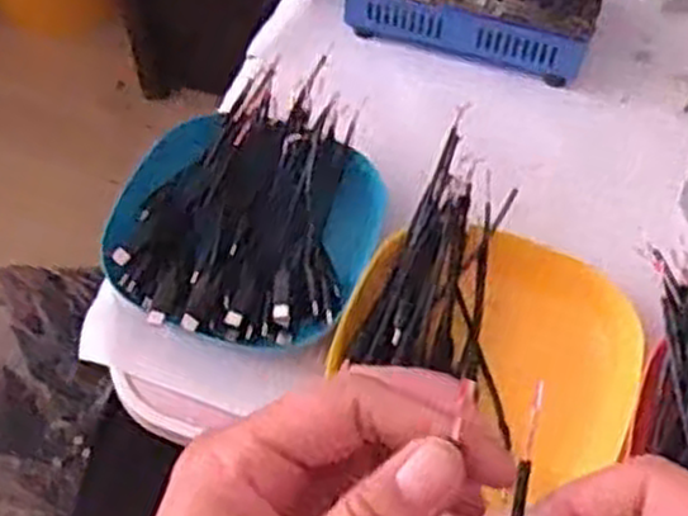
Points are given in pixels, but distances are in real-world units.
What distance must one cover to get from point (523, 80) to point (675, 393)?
0.785 feet

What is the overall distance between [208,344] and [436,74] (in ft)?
0.77

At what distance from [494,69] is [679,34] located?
0.396 ft

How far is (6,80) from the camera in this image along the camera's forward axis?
1.42 metres

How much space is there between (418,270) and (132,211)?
15.7 cm

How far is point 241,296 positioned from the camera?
1.638ft

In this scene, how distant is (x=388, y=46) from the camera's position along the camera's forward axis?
24.63 inches

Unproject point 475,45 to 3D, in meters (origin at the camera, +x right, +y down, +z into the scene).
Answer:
(0.080, -0.132, 0.602)

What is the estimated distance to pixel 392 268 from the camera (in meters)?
0.50

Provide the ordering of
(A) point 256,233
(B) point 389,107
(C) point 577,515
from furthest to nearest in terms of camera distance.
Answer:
(B) point 389,107, (A) point 256,233, (C) point 577,515

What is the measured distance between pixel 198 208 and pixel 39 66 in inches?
40.16

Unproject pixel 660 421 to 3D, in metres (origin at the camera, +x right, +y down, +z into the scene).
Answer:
(0.141, 0.073, 0.456)

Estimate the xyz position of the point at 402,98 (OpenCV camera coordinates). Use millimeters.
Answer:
(33, -95, 578)

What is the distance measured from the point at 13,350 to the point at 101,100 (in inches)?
27.95

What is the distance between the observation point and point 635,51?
24.66 inches

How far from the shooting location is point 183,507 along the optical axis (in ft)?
0.83

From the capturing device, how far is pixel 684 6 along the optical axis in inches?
25.39

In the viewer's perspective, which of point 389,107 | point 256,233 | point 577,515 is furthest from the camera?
point 389,107

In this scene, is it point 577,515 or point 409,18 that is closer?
point 577,515

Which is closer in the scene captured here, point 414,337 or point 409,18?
point 414,337

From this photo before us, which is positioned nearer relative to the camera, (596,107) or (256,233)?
(256,233)

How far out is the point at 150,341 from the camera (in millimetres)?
494

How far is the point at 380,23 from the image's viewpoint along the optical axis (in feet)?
2.01
